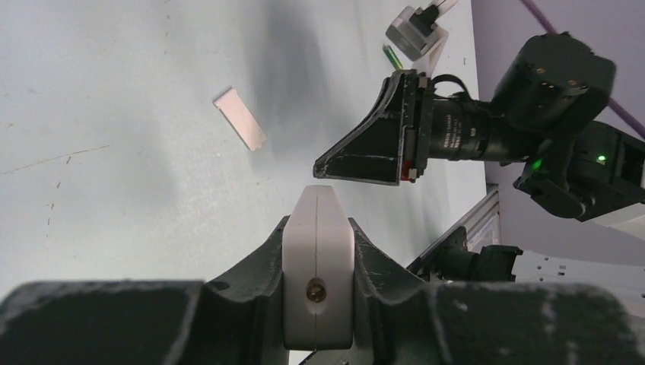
The depth at the spot at (359, 194) is 46.7 centimeters.
Looking through the camera, the spot at (544, 219) is about 76.9 centimeters away.
The spot at (443, 214) is at a depth of 64.5 centimeters.
